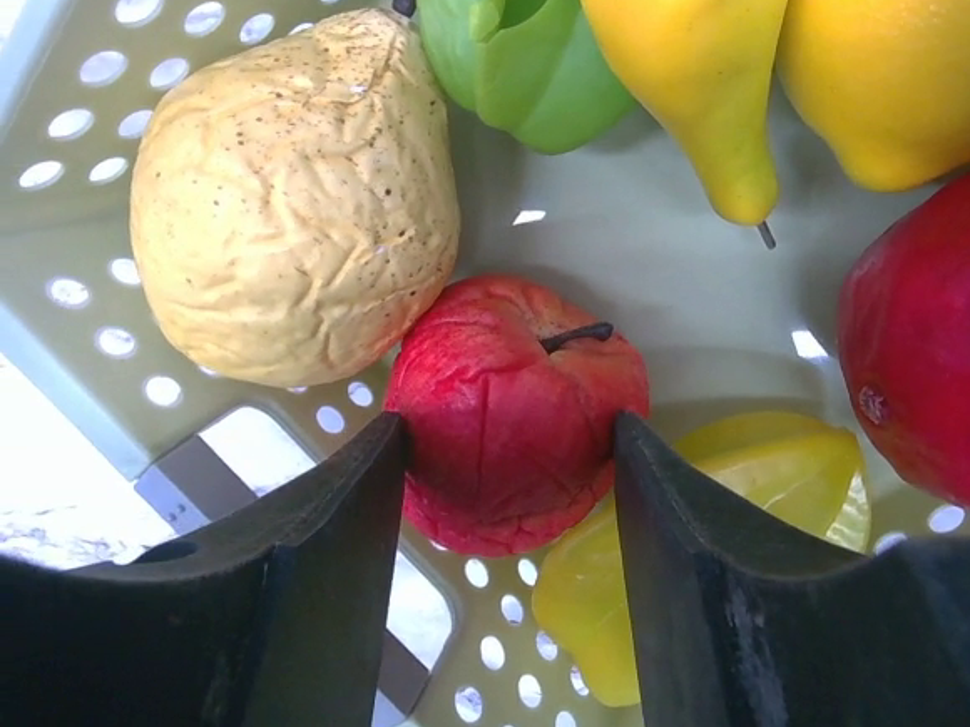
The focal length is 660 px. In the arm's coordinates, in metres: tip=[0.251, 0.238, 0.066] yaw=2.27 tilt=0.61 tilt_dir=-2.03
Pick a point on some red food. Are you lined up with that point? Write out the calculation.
Red food: pixel (510, 415)
Where the gripper would land if lowered straight down: (512, 429)
Gap right in the picture ≈ 0.005 m
Gap up in the picture ≈ 0.011 m
Picture right, in the arm's axes = (cos(yaw), sin(yaw)) = (cos(2.27), sin(2.27)) = (-0.644, 0.765)
Picture up, in the arm's axes = (-sin(yaw), cos(yaw)) = (-0.765, -0.644)
Move = gap right · picture right + gap up · picture up = 0.005 · (-0.644, 0.765) + 0.011 · (-0.765, -0.644) = (-0.012, -0.003) m
Target = tip + move = (0.251, 0.238) + (-0.012, -0.003) = (0.239, 0.235) m
Length of the move = √((-0.012)² + (-0.003)²) = 0.012 m
Lined up (within 0.02 m)? 0.012 < 0.02, so yes
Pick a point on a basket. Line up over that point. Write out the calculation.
Basket: pixel (607, 221)
Where the gripper would land if lowered straight down: (512, 429)
Gap right in the picture ≈ 0.013 m
Gap up in the picture ≈ 0.042 m
Picture right, in the arm's axes = (cos(yaw), sin(yaw)) = (cos(2.27), sin(2.27)) = (-0.644, 0.765)
Picture up, in the arm's axes = (-sin(yaw), cos(yaw)) = (-0.765, -0.644)
Move = gap right · picture right + gap up · picture up = 0.013 · (-0.644, 0.765) + 0.042 · (-0.765, -0.644) = (-0.041, -0.017) m
Target = tip + move = (0.251, 0.238) + (-0.041, -0.017) = (0.210, 0.221) m
Length of the move = √((-0.041)² + (-0.017)²) = 0.044 m
Lined up before the move (within 0.02 m)? 0.044 ≥ 0.02, so no
